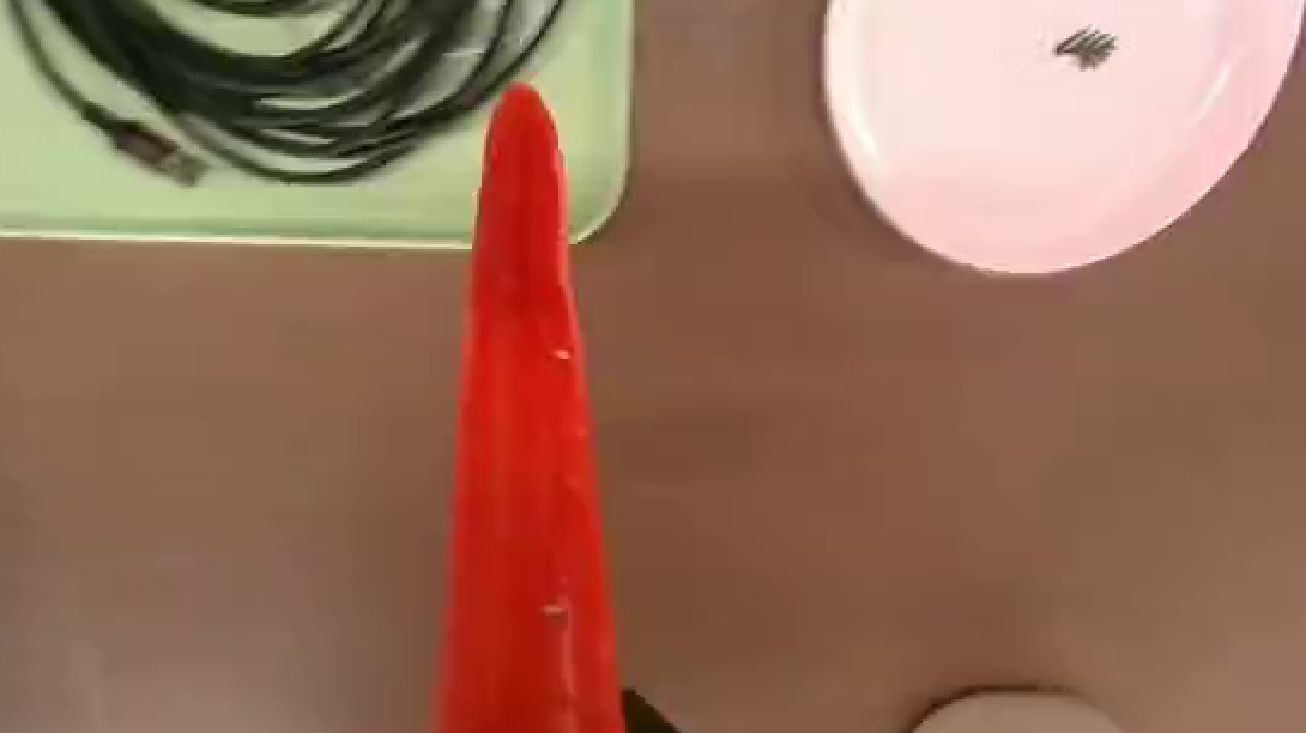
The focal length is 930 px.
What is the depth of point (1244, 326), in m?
0.418
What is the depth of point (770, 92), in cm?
37.0
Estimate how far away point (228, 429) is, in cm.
41.0
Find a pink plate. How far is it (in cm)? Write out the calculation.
Location: (1065, 20)
Edges: (825, 57), (1290, 57)
Apparent size = 1290 − 825 = 465 px
True size ≈ 18.6 cm
Depth = focal length × true size ÷ apparent size = 930 × 18.6 ÷ 465 = 37.2 cm
